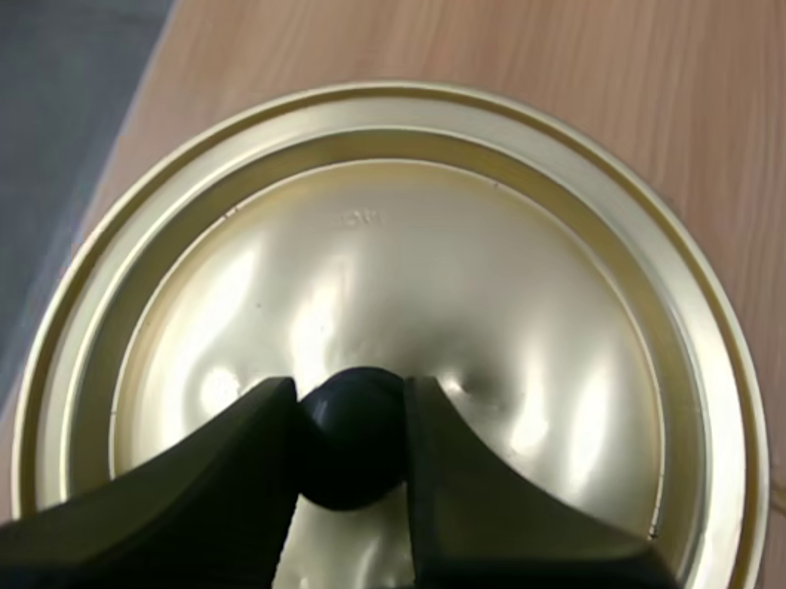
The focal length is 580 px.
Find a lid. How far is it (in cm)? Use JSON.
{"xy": [405, 229], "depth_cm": 15.6}
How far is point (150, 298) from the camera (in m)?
0.159
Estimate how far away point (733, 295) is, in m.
0.242
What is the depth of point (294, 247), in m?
0.159
